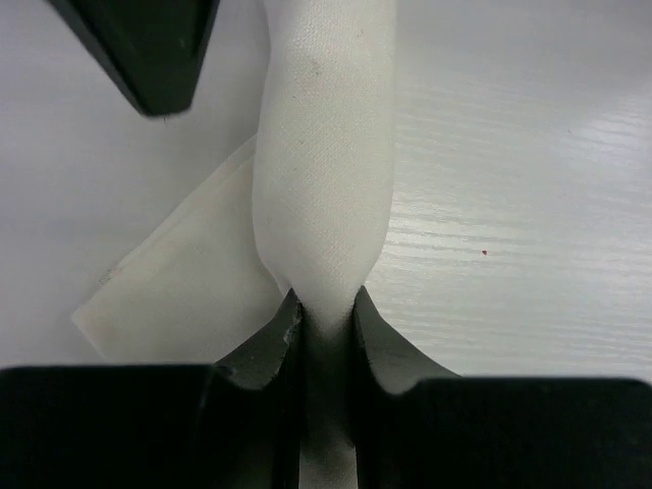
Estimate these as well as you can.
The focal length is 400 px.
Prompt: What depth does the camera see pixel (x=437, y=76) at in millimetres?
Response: Approximately 178 mm

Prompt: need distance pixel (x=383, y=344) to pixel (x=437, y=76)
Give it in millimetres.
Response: Approximately 135 mm

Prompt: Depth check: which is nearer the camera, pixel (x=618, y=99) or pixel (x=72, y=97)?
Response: Pixel (x=72, y=97)

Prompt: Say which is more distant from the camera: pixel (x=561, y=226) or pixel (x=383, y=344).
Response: Pixel (x=561, y=226)

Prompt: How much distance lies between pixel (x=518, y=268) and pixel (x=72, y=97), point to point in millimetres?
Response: Approximately 199 mm

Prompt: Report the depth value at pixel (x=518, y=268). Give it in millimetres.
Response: Approximately 172 mm

